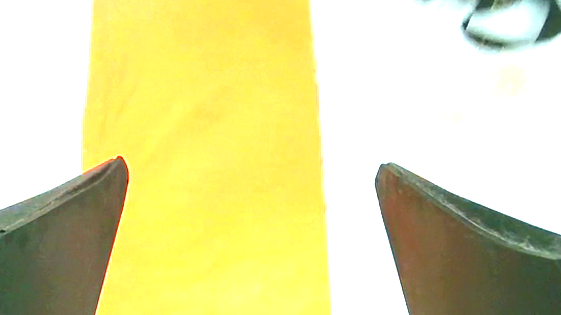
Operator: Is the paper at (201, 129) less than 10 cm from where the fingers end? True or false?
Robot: false
